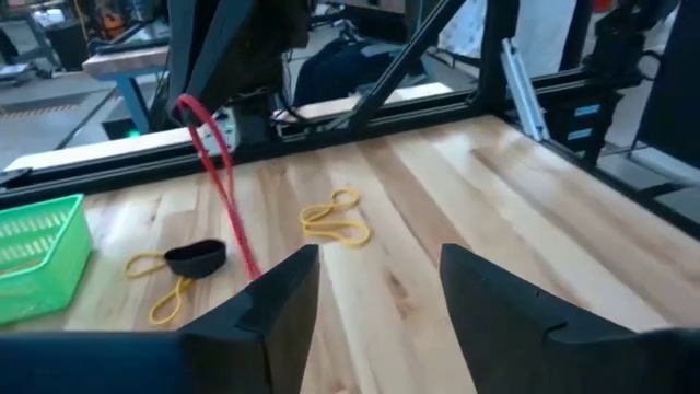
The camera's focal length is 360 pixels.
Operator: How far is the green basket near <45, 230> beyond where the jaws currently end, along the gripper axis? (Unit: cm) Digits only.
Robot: 22.7
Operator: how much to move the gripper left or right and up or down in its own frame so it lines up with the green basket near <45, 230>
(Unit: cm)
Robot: left: 32.3, down: 9.5
